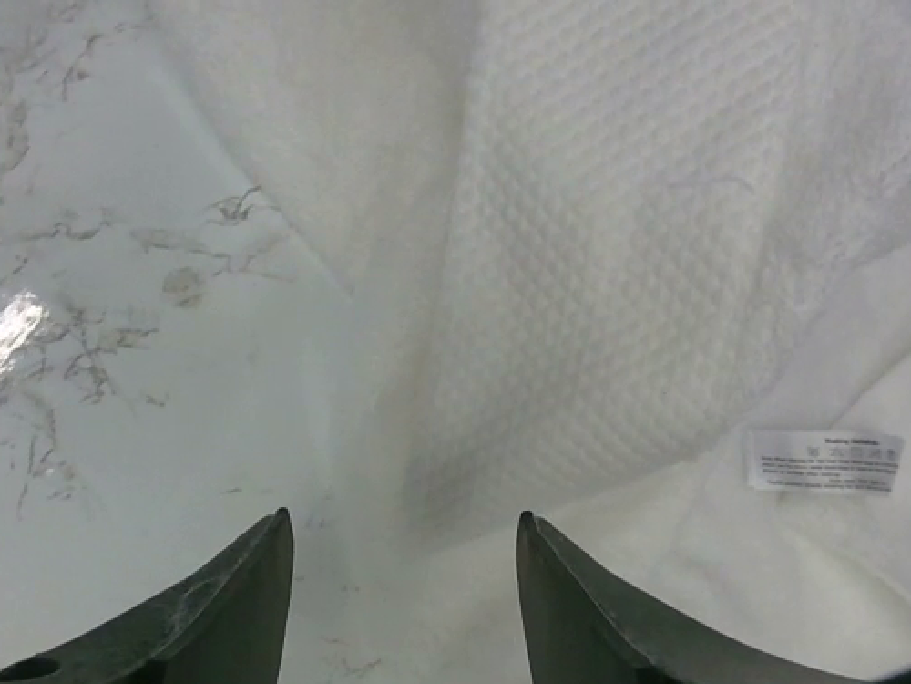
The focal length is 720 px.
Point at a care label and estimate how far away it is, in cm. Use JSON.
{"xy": [840, 462], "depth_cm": 29.5}
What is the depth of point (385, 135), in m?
0.251
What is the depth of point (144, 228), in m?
0.226
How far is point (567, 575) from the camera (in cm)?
10.8
